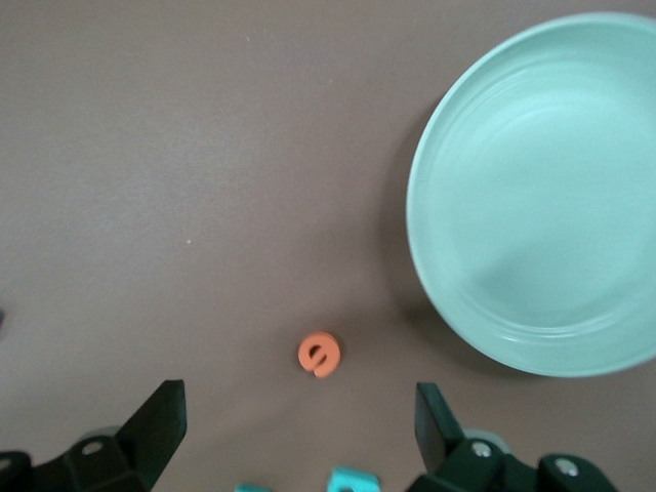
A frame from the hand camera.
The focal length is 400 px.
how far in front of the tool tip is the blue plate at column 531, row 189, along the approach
approximately 8.5 cm
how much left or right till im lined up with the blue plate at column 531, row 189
13.4 cm to the right
